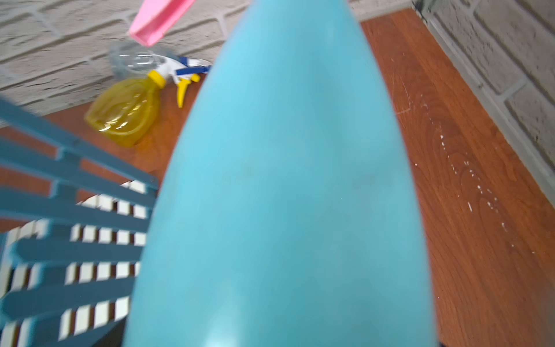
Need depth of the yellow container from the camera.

355 millimeters.

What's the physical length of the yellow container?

126 millimeters.

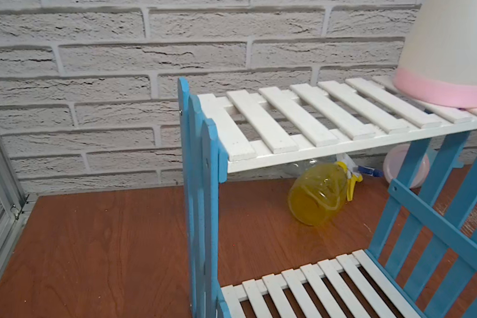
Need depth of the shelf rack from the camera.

238 millimeters.

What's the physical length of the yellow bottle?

128 millimeters.

